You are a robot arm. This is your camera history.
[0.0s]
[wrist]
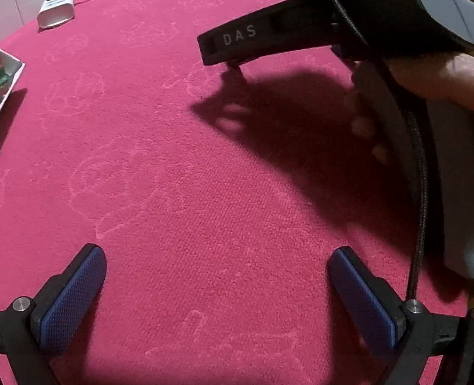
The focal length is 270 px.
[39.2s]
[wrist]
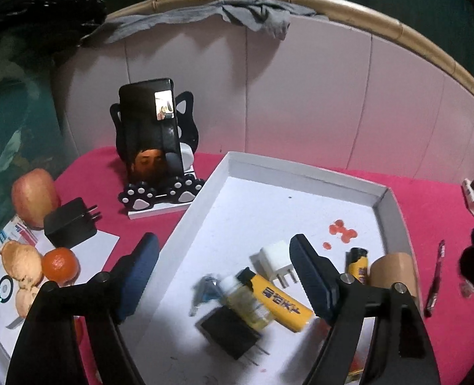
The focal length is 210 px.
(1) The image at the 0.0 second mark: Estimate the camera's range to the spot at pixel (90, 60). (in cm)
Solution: 19.7 cm.
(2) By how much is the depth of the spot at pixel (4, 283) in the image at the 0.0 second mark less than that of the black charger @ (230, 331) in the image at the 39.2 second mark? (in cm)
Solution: 4.0 cm.
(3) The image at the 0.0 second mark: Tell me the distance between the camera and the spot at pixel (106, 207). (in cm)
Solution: 12.3 cm.
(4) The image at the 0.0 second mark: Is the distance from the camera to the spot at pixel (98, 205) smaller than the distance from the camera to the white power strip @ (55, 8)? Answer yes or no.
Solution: Yes.
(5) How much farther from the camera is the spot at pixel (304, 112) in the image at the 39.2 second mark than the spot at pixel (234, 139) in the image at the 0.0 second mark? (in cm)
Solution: 14.2 cm.
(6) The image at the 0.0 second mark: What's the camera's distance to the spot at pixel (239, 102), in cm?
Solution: 16.9 cm.
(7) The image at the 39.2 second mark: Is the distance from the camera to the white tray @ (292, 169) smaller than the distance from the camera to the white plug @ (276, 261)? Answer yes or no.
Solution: No.
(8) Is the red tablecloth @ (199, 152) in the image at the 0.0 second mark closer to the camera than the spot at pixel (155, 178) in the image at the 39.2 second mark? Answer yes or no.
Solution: Yes.
